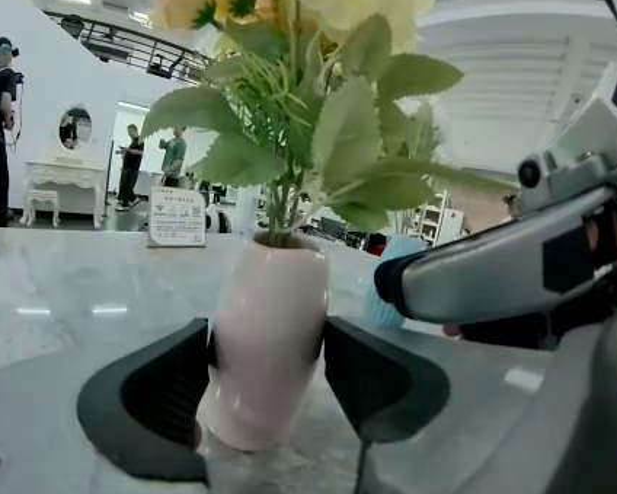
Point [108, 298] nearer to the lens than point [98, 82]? yep
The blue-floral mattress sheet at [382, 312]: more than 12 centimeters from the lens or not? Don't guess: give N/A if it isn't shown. N/A
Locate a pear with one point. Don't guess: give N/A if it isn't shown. N/A
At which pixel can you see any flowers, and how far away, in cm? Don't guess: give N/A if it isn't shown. [297, 61], 6.9 centimeters
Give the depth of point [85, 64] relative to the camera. 131.3 centimeters
